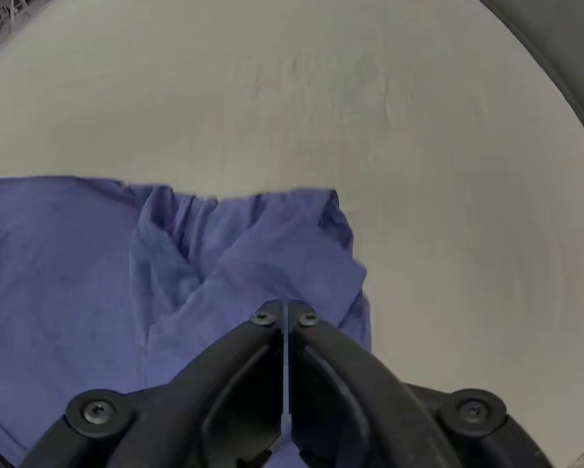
What's the distance from my viewpoint to the spot at (x=401, y=66)? Tell me briefly.
Approximately 297 mm.
Camera distance of the spot at (x=494, y=49)? Tell me briefly.
339 mm or so.
More than 400 mm between the camera and the spot at (x=259, y=132)? True or false?
False
Give me the depth of the spot at (x=445, y=64). Tell me briefly.
About 305 mm.
Identify whichever of the spot at (x=424, y=89) and the spot at (x=442, y=7) lies farther from the camera. Tell me briefly.
The spot at (x=442, y=7) sits farther back.
